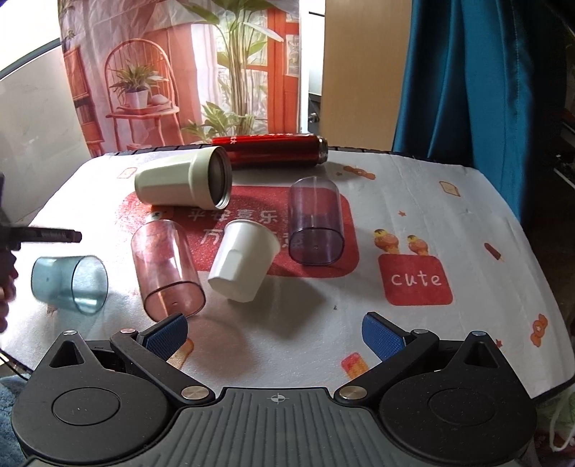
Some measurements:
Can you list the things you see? I see several cylindrical objects on a patterned table, black gripper parts, a curtain, a chair and plants.
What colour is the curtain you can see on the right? Dark blue
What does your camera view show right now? It shows a table with a patterned cover holding several coloured cylinders, with black gripper parts in front and a curtain and plants behind.
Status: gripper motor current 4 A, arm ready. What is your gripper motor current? My gripper motor current is 4 A.
Taking the point at (x=183, y=183) as the closer one, how much farther is the point at (x=180, y=72)? (Unit: cm) 59.5 cm
Find out if the point at (x=213, y=192) is farther than 20 cm from the camera yes
